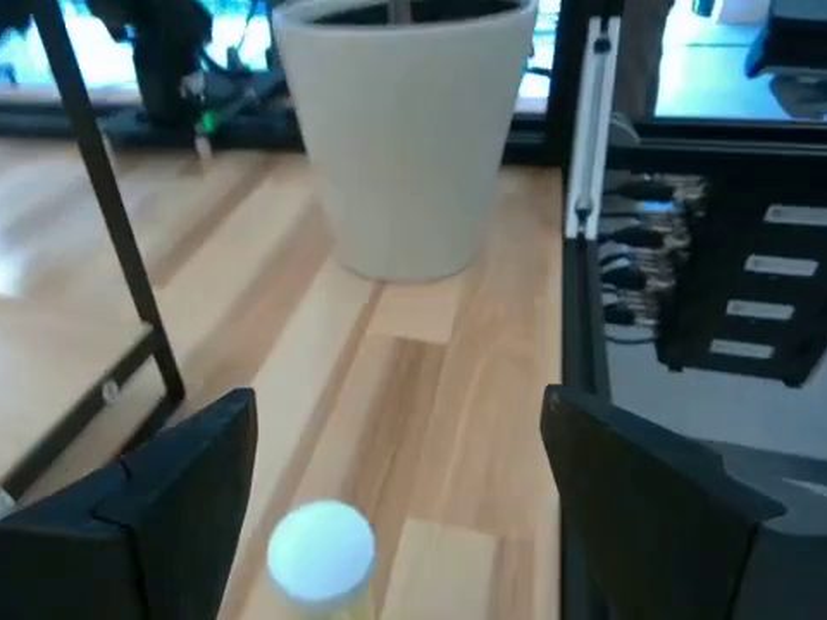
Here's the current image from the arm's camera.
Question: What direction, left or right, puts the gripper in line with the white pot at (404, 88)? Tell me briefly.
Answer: I'm going with right.

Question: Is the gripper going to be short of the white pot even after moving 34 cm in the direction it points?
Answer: No

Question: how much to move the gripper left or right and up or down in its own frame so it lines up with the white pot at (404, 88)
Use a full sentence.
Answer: It's 1.5 cm right and 6.6 cm up in the gripper's frame.

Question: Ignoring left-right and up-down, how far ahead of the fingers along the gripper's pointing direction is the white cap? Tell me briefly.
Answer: It's 0.8 cm.

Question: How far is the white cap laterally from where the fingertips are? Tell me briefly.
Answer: Something like 1.5 cm left.

